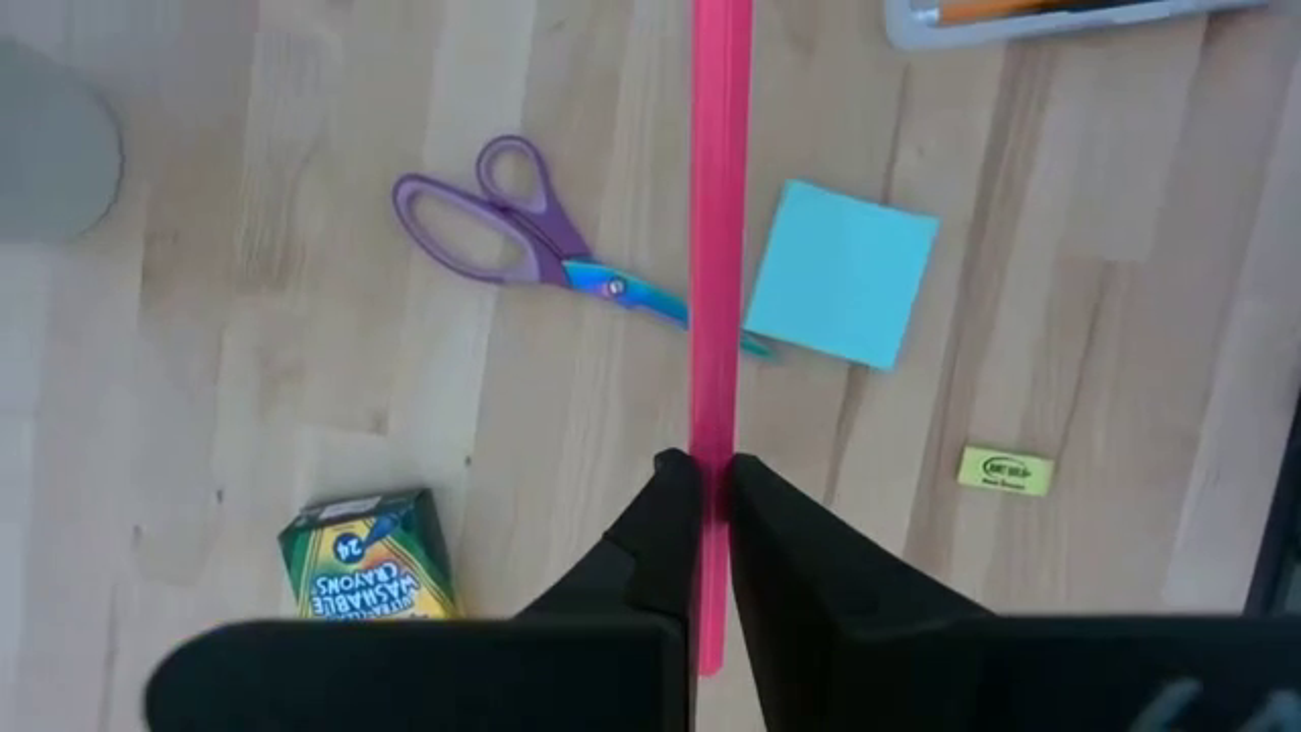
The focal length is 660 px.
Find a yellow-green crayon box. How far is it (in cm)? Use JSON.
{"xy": [362, 550], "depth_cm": 32.3}
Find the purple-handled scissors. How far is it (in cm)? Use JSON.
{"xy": [558, 263], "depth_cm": 33.0}
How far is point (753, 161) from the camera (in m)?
0.332
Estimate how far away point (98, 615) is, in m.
0.359
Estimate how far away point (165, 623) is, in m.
0.359
